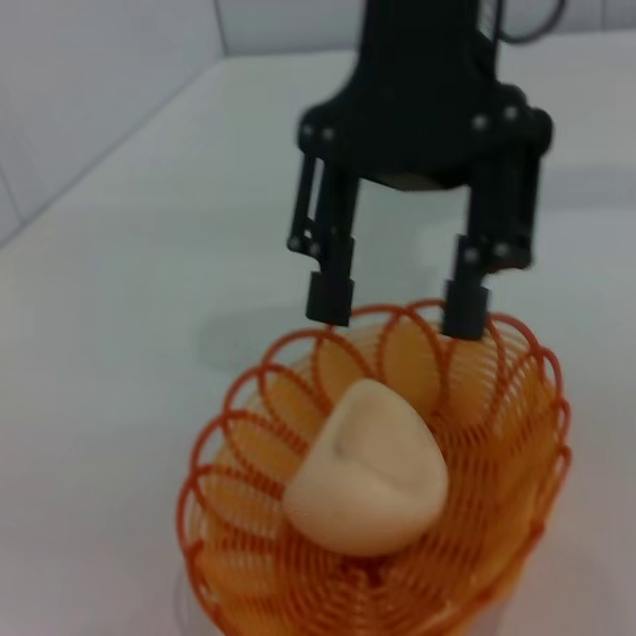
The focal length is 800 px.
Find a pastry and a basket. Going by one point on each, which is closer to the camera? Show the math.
Pastry: pixel (366, 467), depth ≈ 27.8 cm
Basket: pixel (498, 467), depth ≈ 31.7 cm
Comparison: 27.8 < 31.7
Closer to the camera: pastry
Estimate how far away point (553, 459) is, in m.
0.275
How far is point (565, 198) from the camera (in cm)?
51.4
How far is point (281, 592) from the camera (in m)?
0.285
